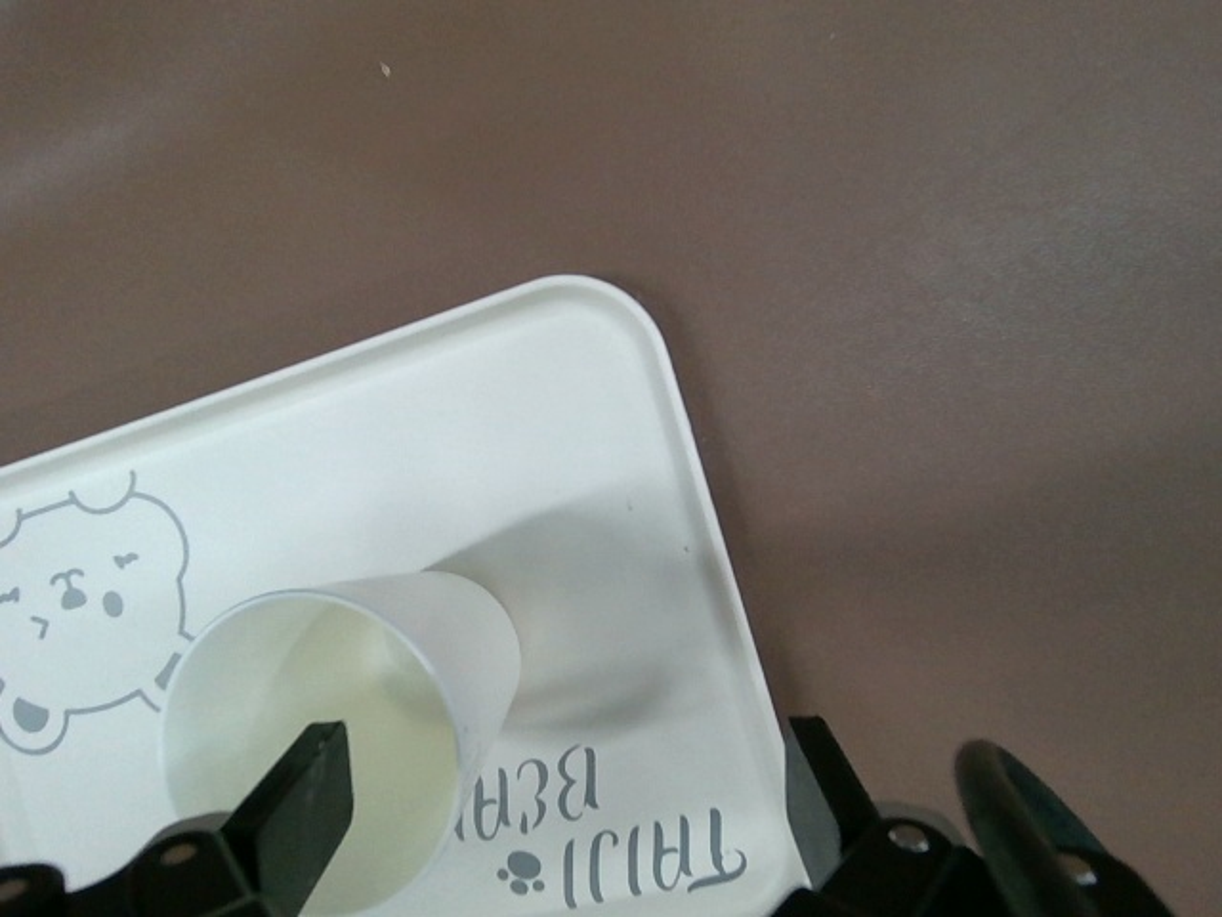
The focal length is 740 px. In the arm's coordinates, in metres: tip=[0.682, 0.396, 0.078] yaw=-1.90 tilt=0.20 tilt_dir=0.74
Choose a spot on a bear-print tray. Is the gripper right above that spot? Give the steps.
Bear-print tray: at (503, 444)
Going straight down, the gripper lands at: (621, 642)
Error right in the picture ~ -0.038 m
Error up in the picture ~ 0.064 m
Picture right, in the arm's axes = (cos(yaw), sin(yaw)) = (cos(-1.90), sin(-1.90)) = (-0.323, -0.946)
Picture up, in the arm's axes = (-sin(yaw), cos(yaw)) = (0.946, -0.323)
Move = error right * picture right + error up * picture up = -0.038 * (-0.323, -0.946) + 0.064 * (0.946, -0.323) = (0.073, 0.015) m
New position = tip + move = (0.682, 0.396) + (0.073, 0.015) = (0.755, 0.411) m
Length of the move = sqrt(0.073**2 + 0.015**2) = 0.075 m
Lined up (within 0.02 m)? 0.075 >= 0.02, so no
